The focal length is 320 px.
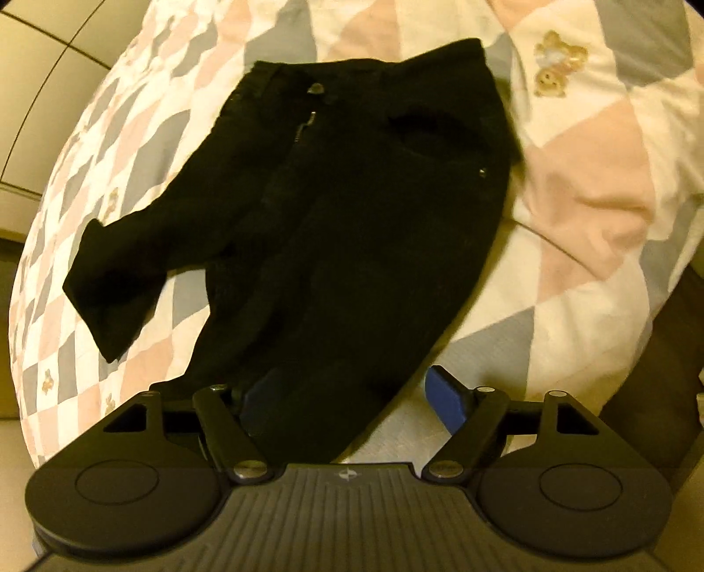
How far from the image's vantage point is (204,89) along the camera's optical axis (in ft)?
1.30

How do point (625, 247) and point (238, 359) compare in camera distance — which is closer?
point (625, 247)

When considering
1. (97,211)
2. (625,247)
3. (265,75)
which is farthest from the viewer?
(97,211)

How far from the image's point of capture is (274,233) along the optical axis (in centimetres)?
26.5

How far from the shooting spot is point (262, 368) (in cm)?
26.2

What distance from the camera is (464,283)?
214 millimetres

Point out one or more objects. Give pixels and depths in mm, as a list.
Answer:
- checked bedspread (594, 177): 184 mm

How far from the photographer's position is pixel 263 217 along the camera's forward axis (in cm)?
27.1

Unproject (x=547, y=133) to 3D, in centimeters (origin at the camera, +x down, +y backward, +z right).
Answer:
(-13.1, -20.4, 15.8)

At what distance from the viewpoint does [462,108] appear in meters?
0.20

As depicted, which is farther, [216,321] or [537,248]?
[216,321]

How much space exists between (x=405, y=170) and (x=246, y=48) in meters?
0.35

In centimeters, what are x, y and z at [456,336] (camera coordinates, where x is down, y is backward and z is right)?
(2.7, -22.3, 7.5)

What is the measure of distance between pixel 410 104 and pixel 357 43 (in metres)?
0.14

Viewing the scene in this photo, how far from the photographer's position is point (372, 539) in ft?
0.13

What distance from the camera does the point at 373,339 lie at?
0.23m

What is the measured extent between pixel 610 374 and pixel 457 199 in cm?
17.0

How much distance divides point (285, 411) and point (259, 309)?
0.09m
